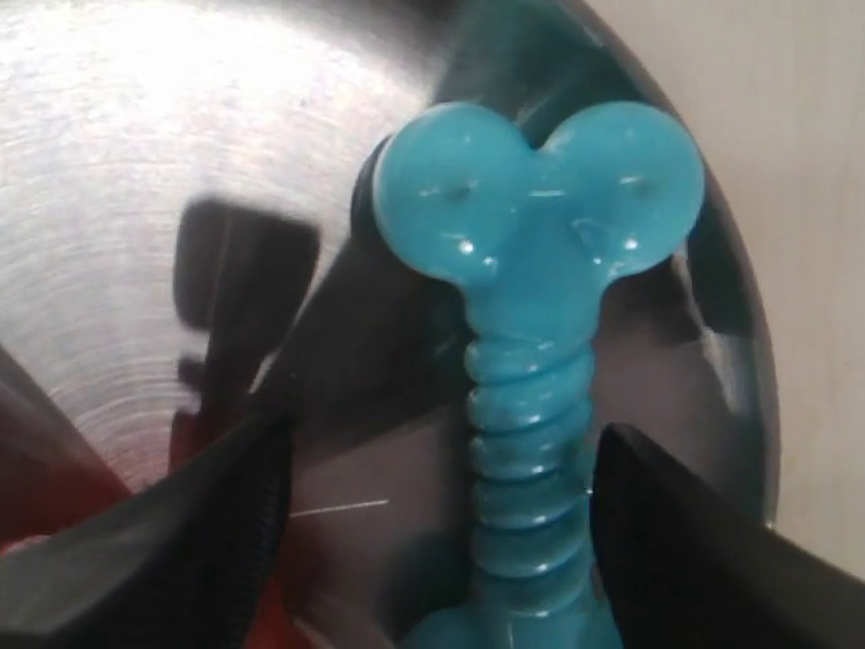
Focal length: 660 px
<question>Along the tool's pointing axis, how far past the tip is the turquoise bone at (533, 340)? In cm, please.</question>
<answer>1.1 cm</answer>
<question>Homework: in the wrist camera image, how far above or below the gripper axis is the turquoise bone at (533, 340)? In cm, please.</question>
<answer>2.3 cm up</answer>
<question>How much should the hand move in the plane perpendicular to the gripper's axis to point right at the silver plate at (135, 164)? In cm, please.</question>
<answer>5.6 cm left, then 5.3 cm up</answer>
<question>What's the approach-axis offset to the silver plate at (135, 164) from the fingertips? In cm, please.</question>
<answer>2.5 cm</answer>
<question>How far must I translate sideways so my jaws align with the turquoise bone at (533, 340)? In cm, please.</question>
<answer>1.7 cm right</answer>
